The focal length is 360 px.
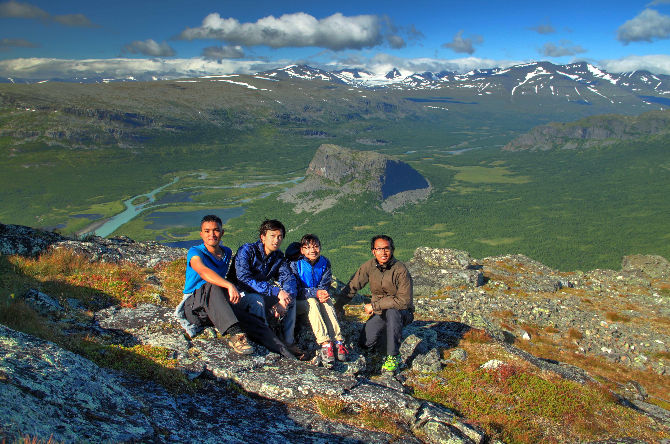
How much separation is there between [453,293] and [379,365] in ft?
48.7

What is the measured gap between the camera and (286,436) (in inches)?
204

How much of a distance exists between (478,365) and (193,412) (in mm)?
6959

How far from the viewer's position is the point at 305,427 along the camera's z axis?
5562 mm

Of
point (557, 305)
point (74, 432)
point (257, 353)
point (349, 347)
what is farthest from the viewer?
point (557, 305)

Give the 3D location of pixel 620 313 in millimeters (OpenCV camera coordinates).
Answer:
(16491, 5257, 20531)

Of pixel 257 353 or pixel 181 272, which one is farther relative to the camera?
pixel 181 272

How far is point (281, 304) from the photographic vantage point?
8.37m

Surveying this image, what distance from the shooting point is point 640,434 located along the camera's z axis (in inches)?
279

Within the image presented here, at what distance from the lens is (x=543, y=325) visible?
1898 cm

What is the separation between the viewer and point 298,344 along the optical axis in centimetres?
904

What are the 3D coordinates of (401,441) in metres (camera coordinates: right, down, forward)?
(1.04, 3.44, 5.57)

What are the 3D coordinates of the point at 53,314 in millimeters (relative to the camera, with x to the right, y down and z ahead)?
(-6407, 2112, 8109)

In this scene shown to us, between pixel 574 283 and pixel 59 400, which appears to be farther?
pixel 574 283

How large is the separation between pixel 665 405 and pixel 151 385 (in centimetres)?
1449

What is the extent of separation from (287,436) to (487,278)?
23208mm

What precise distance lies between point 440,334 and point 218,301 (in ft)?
24.1

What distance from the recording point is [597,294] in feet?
77.8

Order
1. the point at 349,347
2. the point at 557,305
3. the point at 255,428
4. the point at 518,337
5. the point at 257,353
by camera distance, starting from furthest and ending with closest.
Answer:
the point at 557,305
the point at 518,337
the point at 349,347
the point at 257,353
the point at 255,428

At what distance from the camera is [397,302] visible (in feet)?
30.9

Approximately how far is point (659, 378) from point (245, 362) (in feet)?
56.4

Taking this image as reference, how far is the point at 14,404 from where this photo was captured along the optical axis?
3.48 m

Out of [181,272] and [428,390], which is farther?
[181,272]
